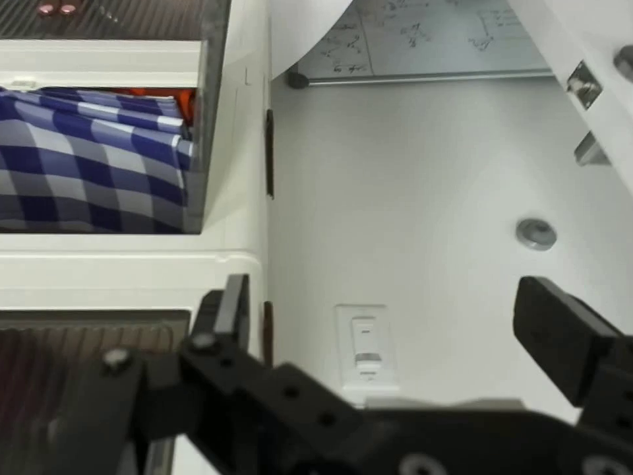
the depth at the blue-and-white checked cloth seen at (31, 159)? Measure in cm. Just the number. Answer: 53.0
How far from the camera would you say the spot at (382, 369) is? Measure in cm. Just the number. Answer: 63.9
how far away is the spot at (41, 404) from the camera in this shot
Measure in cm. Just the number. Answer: 26.5
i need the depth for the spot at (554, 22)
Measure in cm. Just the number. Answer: 62.3
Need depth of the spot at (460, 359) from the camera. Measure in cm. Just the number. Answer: 65.2
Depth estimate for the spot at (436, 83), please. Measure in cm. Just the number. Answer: 102.7
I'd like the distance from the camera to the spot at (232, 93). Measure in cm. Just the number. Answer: 44.1
